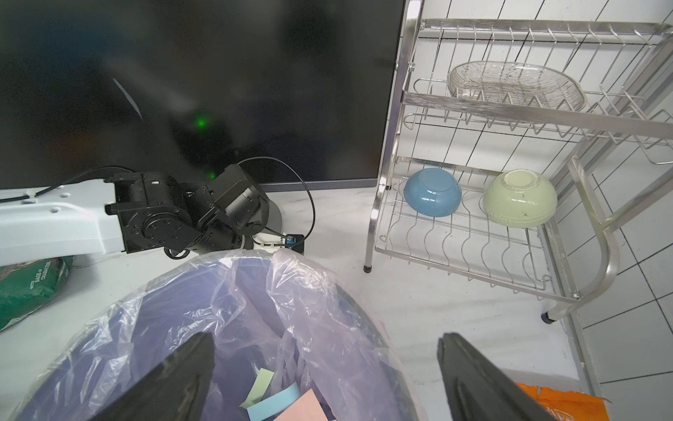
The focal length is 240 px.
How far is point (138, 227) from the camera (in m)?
0.231
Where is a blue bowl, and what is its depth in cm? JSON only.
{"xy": [433, 195], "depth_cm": 47.8}
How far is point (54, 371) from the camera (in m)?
0.154
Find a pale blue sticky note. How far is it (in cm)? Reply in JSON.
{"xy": [281, 401], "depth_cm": 26.7}
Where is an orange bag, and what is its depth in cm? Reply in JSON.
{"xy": [569, 405], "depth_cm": 31.8}
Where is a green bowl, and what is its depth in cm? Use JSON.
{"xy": [519, 196], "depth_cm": 42.1}
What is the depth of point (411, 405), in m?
0.129
